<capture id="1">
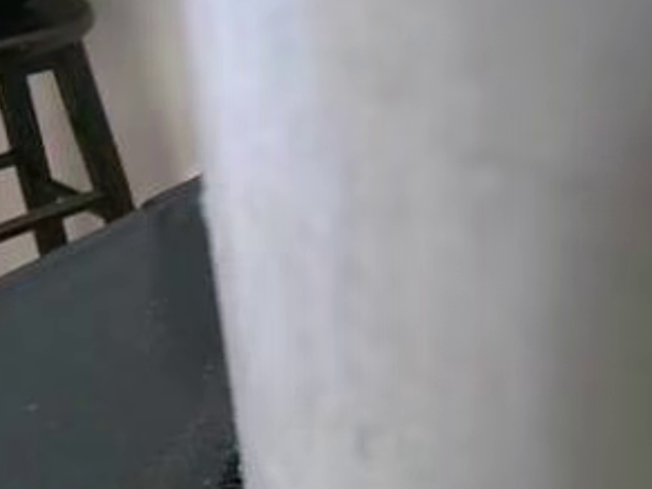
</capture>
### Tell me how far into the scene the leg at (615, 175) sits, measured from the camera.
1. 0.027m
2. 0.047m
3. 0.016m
2

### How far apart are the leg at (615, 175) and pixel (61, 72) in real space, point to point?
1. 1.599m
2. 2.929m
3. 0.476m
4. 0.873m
4

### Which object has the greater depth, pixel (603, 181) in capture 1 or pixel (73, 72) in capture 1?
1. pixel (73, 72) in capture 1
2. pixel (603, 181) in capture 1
1

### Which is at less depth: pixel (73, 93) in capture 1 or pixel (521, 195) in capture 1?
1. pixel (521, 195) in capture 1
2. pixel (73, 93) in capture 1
1

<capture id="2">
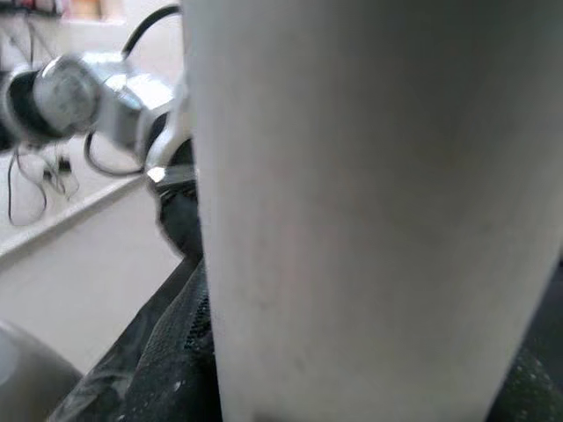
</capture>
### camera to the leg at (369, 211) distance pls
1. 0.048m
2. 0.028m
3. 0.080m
1

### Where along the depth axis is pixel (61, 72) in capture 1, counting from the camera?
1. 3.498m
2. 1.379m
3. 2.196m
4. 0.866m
4

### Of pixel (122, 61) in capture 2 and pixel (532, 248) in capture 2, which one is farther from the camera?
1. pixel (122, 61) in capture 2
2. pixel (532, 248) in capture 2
1

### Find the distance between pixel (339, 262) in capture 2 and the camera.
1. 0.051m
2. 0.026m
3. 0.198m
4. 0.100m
1

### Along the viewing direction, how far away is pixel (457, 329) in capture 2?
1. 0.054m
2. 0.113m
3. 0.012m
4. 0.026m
1

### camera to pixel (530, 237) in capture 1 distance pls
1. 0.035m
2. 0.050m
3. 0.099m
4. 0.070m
2

